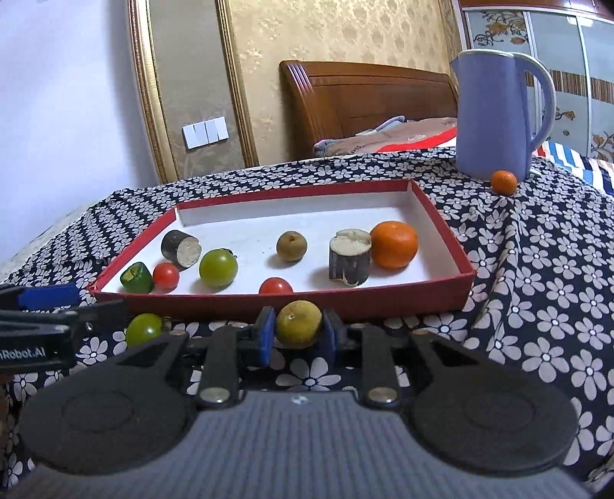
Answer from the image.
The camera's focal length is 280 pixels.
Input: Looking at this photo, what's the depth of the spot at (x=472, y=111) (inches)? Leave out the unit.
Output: 15.4
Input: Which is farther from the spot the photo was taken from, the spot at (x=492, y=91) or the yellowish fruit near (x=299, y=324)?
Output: spot at (x=492, y=91)
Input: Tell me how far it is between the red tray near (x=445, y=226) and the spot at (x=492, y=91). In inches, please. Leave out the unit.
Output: 13.1
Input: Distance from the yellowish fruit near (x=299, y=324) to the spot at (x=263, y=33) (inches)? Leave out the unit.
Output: 53.0
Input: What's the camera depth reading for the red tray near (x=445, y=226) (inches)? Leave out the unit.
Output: 8.7
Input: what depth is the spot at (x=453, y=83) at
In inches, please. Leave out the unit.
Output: 81.7
